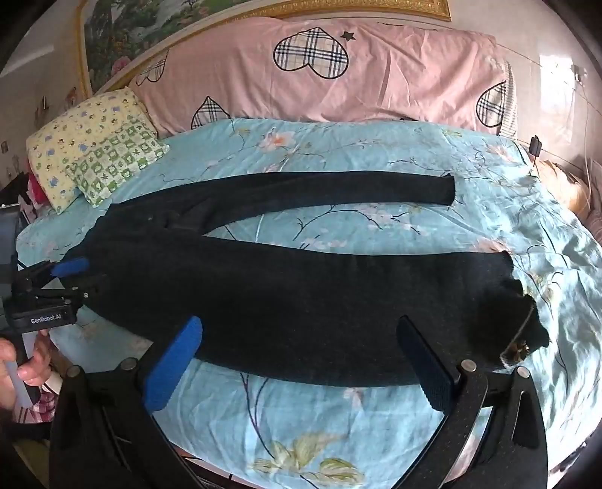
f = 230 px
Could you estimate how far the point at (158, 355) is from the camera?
It's roughly 69 mm from the lens.
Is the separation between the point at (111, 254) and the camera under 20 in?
yep
